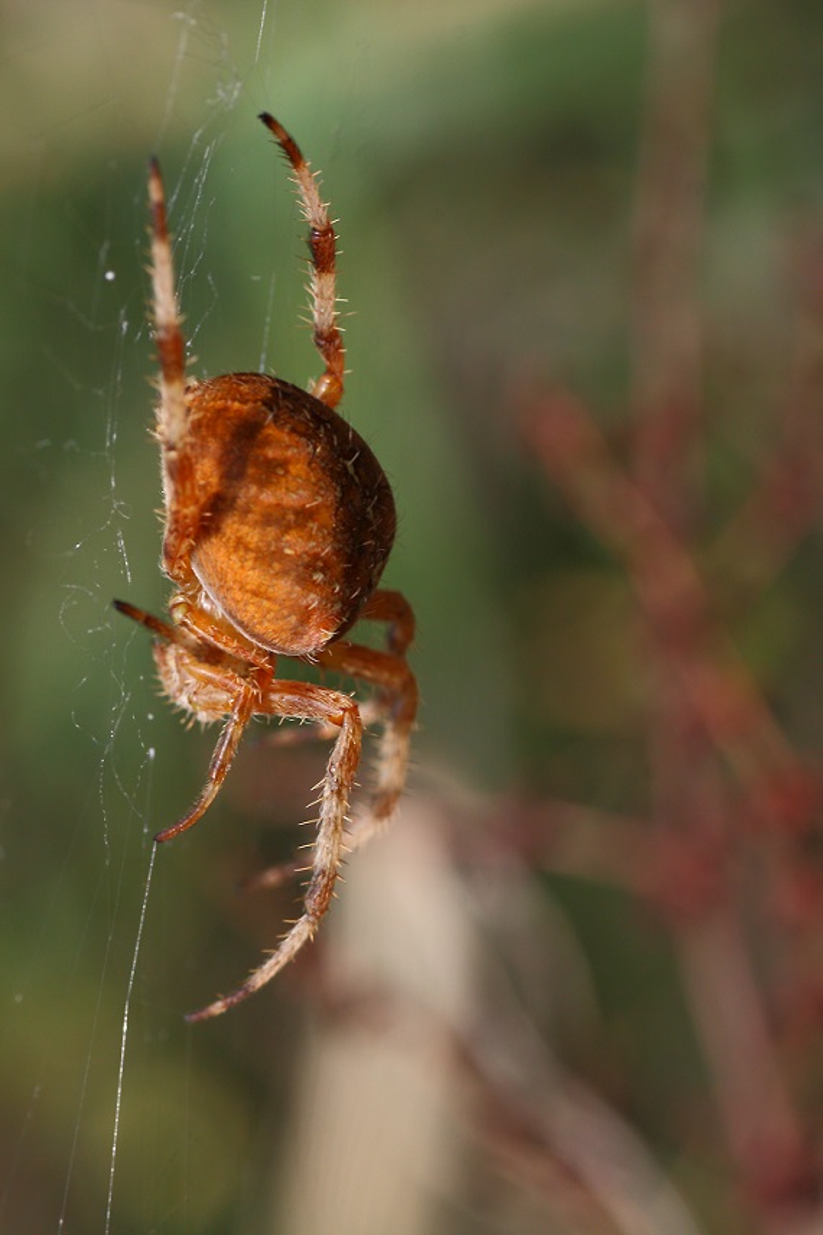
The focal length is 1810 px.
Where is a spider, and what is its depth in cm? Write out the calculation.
Pixel: (273, 568)
Edges: (266, 113), (309, 936)
Size in pixels = sqrt((309 - 266)^2 + (936 - 113)^2) = 824 px
True size: about 3.8 cm
Depth = focal length * true size / size in pixels = 1810 * 3.8 / 824 = 8.3 cm
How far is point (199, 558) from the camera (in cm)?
8.2
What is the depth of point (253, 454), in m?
0.08
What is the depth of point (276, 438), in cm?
8.2
